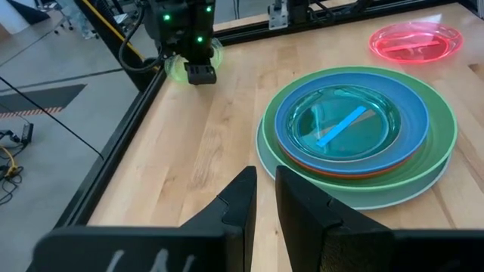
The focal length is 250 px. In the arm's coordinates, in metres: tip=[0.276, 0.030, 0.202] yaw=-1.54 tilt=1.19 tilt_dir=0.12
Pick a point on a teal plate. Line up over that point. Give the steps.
Teal plate: pixel (342, 125)
Going straight down, the gripper lands: below the image
Gap right in the image ≈ 0.100 m
Gap up in the image ≈ 0.219 m
Image right, in the arm's axes = (cos(yaw), sin(yaw)) = (cos(-1.54), sin(-1.54)) = (0.031, -1.000)
Image up, in the arm's axes = (-sin(yaw), cos(yaw)) = (1.000, 0.031)
Move = gap right × image right + gap up × image up = 0.100 × (0.031, -1.000) + 0.219 × (1.000, 0.031) = (0.222, -0.093) m
Goal = tip + move = (0.276, 0.030) + (0.222, -0.093) = (0.498, -0.063) m
Length of the move = √(0.222² + (-0.093)²) = 0.241 m
Lined up already (within 0.02 m)? 0.241 ≥ 0.02, so no
